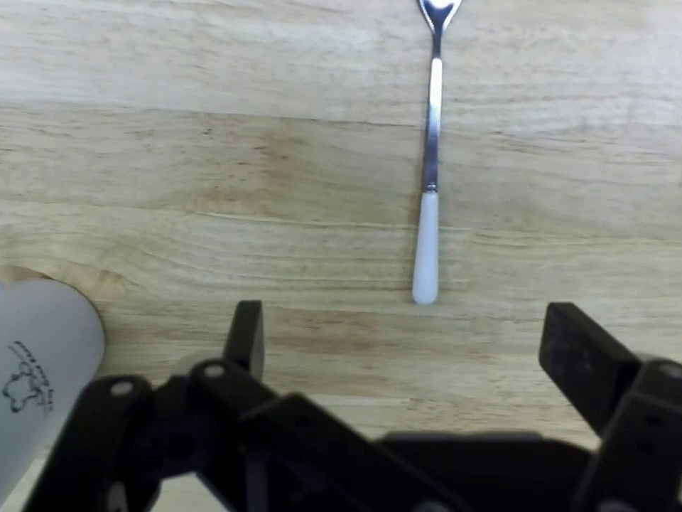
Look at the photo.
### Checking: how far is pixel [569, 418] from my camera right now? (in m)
0.314m

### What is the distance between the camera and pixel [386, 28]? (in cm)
26.0cm

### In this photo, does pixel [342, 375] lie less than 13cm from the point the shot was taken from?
no

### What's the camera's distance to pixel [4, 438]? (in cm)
17.4cm

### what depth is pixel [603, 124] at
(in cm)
27.8cm

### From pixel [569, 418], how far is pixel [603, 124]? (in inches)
6.6in

